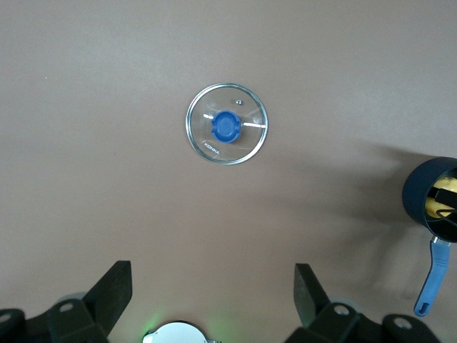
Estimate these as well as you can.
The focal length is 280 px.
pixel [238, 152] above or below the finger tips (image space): Above.
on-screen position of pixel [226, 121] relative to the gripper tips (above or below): Above.
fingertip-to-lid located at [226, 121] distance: 401 millimetres.
